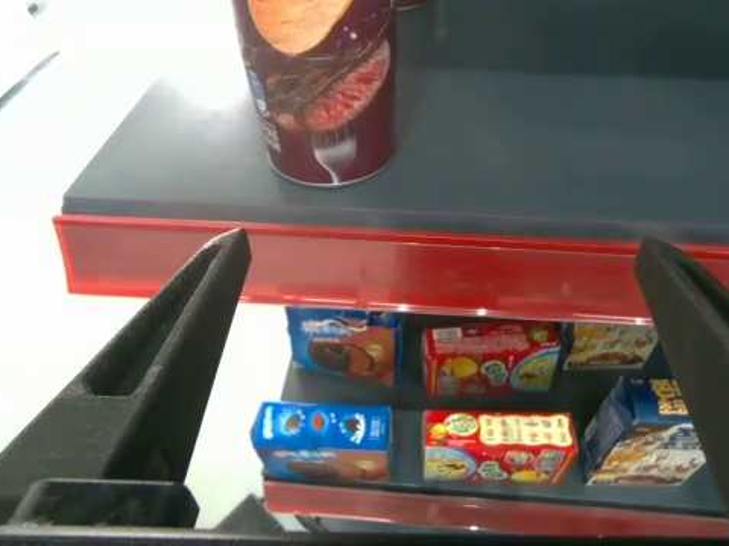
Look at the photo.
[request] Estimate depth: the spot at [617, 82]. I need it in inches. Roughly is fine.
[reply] 11 inches.
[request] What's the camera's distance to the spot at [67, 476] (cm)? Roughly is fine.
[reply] 7 centimetres.
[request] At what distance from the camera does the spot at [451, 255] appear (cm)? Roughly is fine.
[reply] 22 centimetres.
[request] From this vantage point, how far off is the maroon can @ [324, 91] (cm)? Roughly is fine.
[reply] 21 centimetres.
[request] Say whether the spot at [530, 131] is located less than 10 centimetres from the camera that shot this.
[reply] No.
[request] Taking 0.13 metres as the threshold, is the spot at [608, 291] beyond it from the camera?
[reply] Yes.
